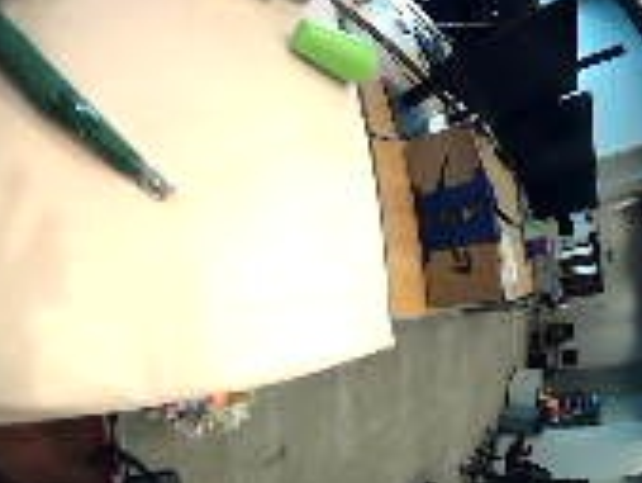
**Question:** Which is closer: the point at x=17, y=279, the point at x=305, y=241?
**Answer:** the point at x=17, y=279

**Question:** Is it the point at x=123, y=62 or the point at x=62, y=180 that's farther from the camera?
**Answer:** the point at x=123, y=62

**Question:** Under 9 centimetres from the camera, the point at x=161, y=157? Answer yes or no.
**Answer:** no

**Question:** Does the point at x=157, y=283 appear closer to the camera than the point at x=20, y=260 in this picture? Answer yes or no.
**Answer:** no

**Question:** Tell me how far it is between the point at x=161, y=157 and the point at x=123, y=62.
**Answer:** about 10.3 centimetres

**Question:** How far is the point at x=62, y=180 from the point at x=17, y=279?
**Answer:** about 7.8 centimetres

